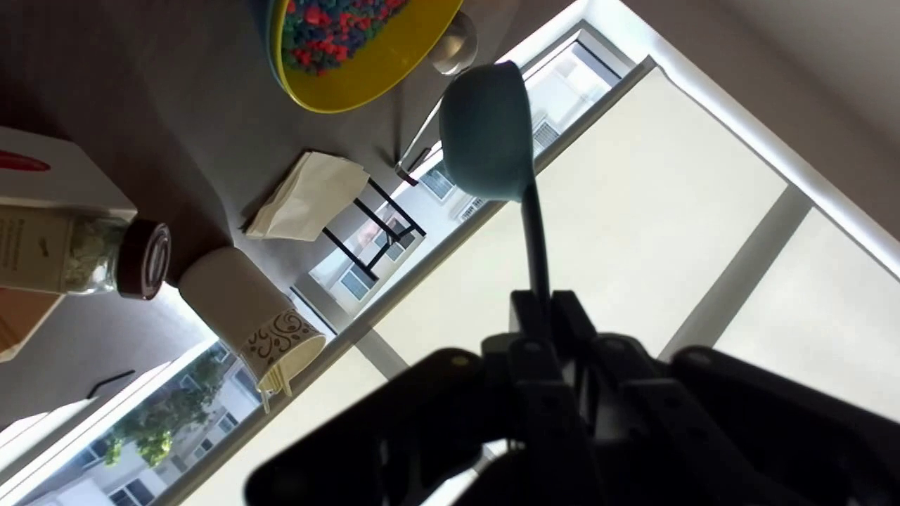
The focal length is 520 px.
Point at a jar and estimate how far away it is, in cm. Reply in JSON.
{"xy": [70, 254], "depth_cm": 26.4}
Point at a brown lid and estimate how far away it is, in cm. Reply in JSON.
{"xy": [145, 251], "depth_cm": 27.5}
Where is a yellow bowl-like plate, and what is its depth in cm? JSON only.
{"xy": [342, 90], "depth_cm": 38.8}
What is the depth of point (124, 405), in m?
1.202
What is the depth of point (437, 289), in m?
1.394
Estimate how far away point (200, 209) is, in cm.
49.8
